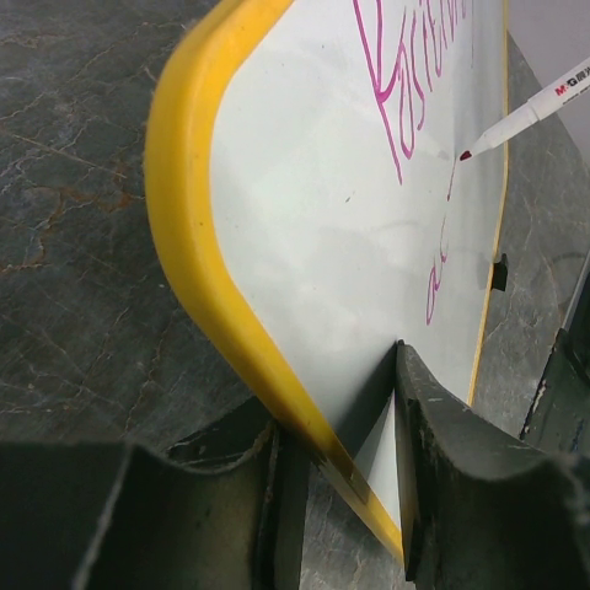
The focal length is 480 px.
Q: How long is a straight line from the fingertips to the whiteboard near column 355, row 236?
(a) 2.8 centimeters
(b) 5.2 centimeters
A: b
